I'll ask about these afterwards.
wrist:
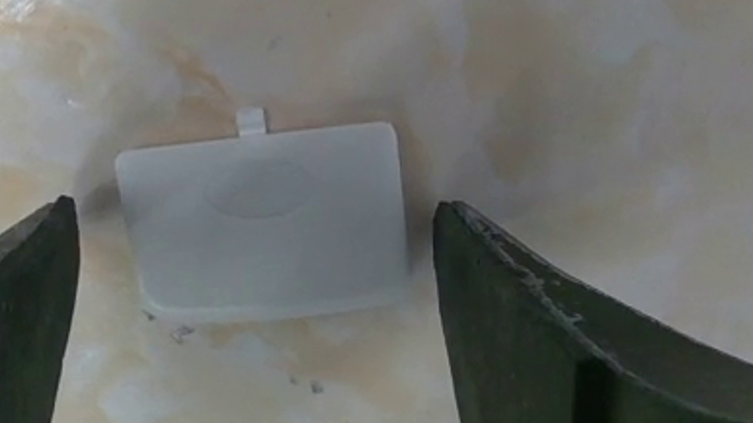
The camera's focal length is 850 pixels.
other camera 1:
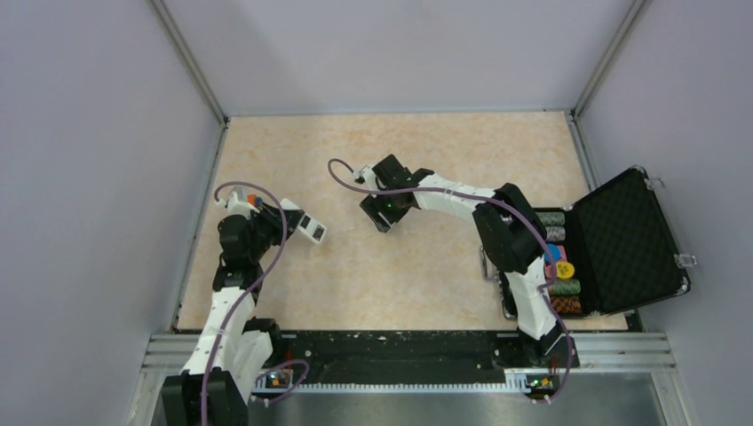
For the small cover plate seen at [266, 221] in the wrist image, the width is 5.0 cm.
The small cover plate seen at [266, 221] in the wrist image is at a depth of 15.3 cm.
